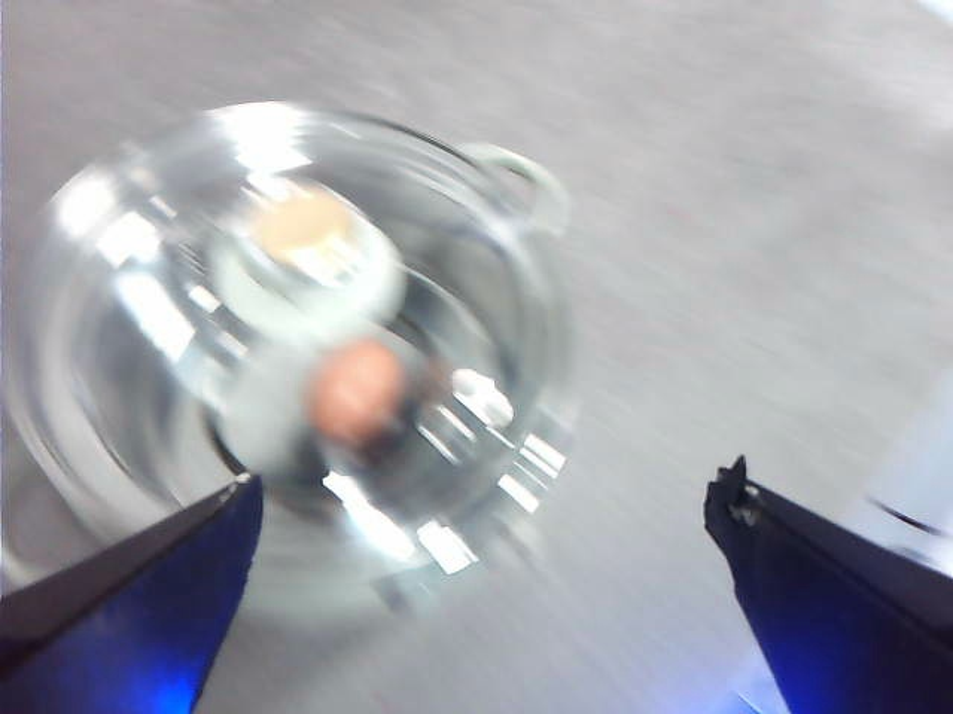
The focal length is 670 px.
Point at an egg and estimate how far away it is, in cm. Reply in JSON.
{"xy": [355, 390], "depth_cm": 30.6}
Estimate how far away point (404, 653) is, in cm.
37.4
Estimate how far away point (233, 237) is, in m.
0.28
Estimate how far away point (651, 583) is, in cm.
8.7
